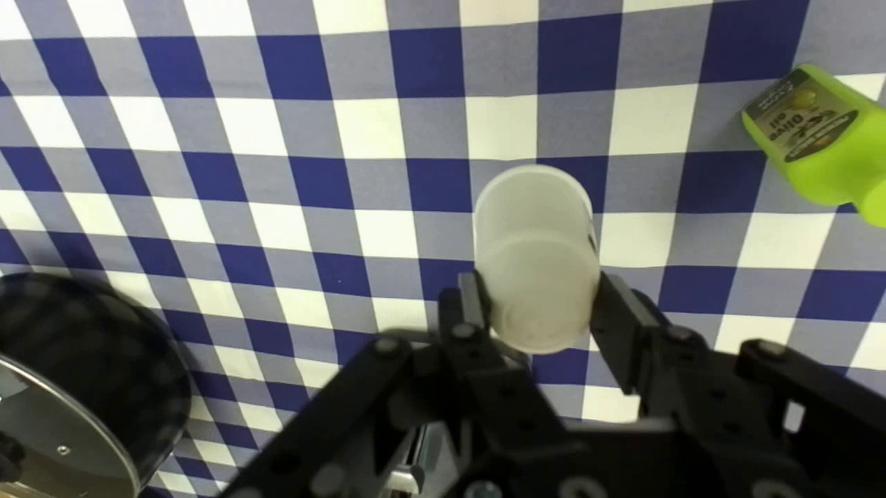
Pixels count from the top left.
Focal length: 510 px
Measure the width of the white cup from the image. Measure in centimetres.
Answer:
The physical width of the white cup comes out to 3.8 cm.
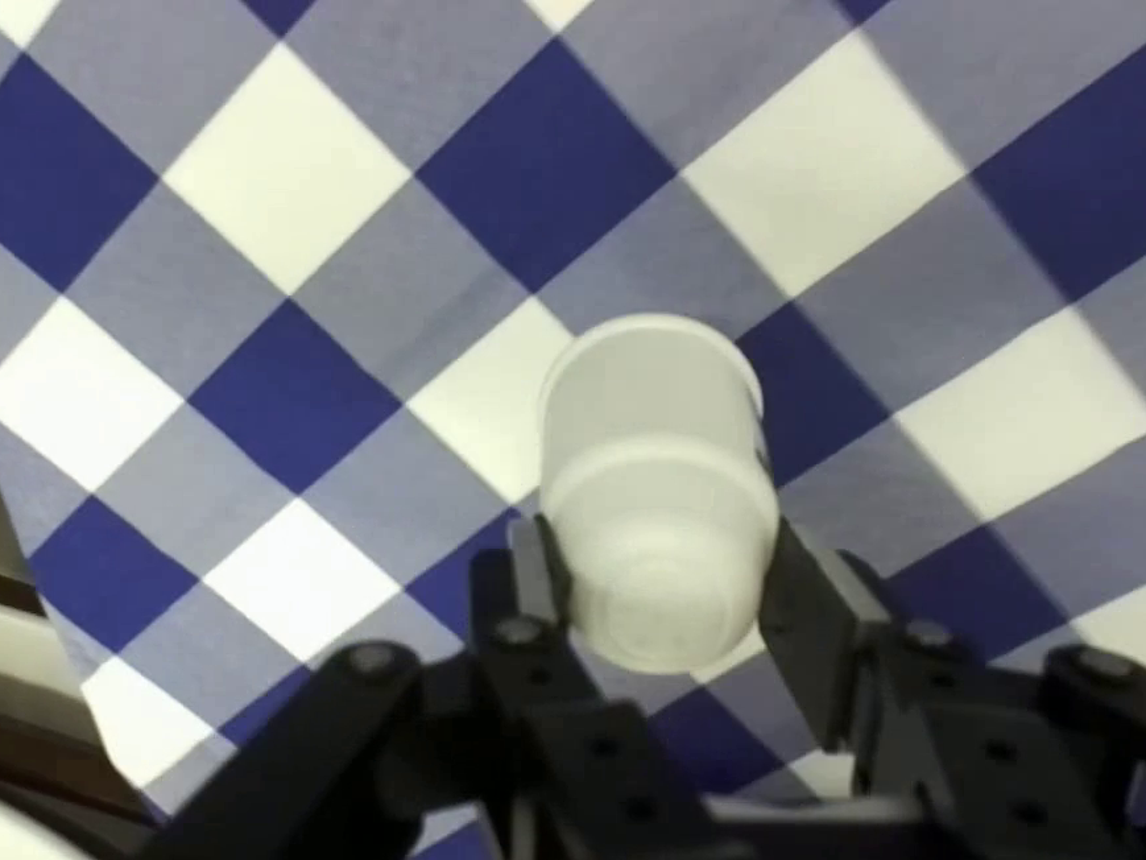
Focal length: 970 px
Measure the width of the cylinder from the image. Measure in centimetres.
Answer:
The physical width of the cylinder comes out to 3.7 cm.
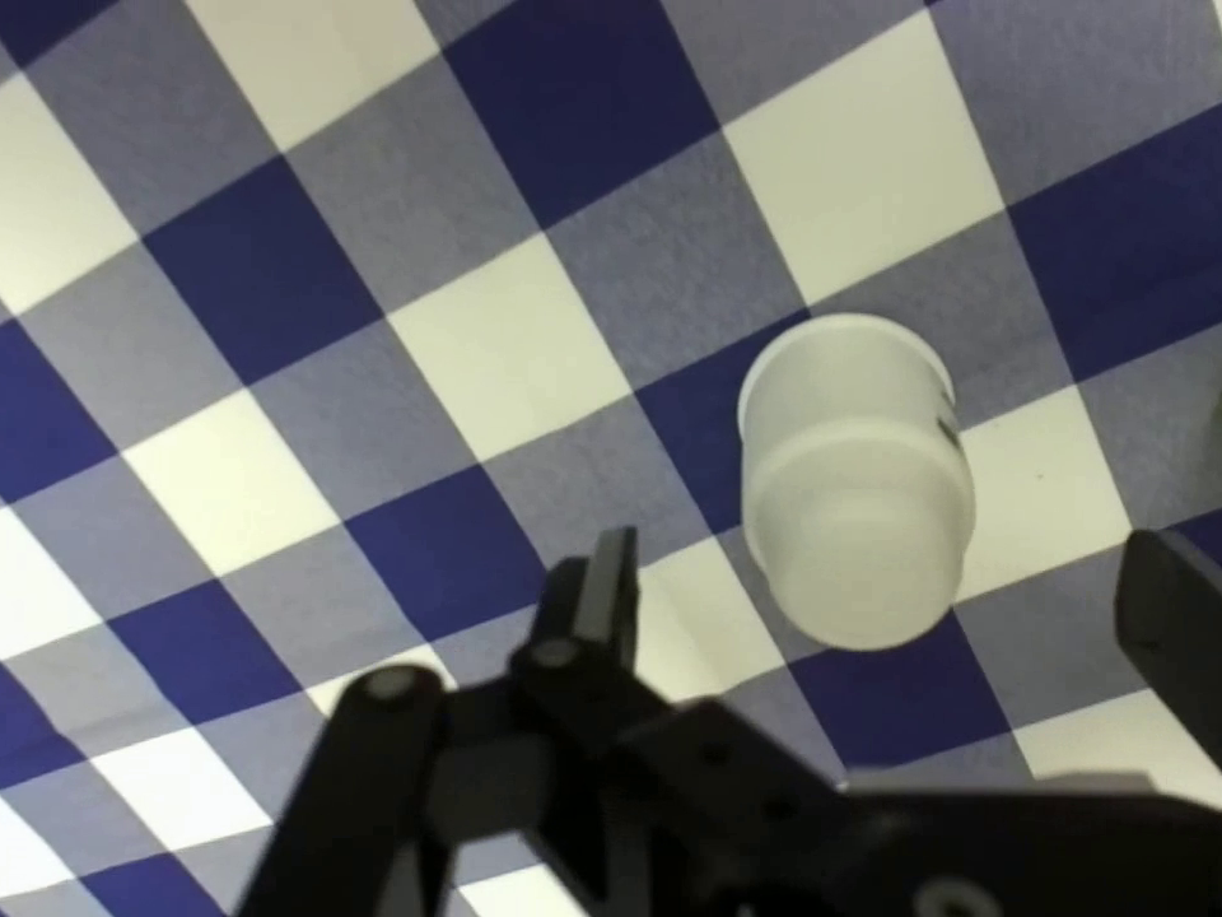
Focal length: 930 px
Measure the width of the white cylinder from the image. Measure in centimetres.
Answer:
The physical width of the white cylinder comes out to 4.0 cm.
